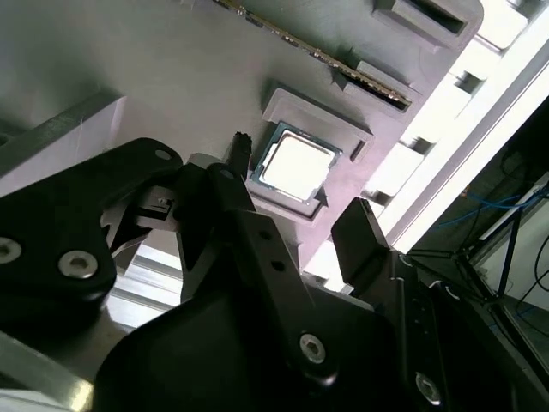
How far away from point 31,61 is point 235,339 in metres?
0.180

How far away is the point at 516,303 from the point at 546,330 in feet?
1.278

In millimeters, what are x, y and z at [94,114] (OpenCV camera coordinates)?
(-81, -41, 152)

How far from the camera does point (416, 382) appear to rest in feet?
0.217

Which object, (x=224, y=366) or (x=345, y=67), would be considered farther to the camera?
(x=345, y=67)

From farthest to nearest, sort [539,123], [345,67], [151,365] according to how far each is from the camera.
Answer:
[539,123] > [345,67] > [151,365]

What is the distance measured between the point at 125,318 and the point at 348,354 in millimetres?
255

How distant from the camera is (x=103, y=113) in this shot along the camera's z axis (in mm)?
162

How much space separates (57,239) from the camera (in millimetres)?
65

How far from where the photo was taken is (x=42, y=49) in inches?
6.45

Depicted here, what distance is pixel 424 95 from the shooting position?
17.5 centimetres

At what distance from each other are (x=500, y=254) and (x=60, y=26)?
1.354 m

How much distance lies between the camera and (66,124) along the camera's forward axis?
136mm

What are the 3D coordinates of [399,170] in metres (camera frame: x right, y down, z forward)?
(0.076, -0.021, 0.205)

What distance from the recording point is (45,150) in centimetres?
12.0

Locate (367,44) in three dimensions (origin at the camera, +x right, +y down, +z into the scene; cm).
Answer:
(4.5, -7.7, 16.1)

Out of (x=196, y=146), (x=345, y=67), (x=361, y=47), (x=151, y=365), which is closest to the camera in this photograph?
(x=151, y=365)

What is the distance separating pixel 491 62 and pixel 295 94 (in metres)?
0.104

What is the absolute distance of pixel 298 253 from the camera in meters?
0.225

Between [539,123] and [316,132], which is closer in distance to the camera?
[316,132]

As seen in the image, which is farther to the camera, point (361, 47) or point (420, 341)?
point (361, 47)

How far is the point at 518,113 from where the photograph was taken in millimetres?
187

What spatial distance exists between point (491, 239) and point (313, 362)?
4.378 ft
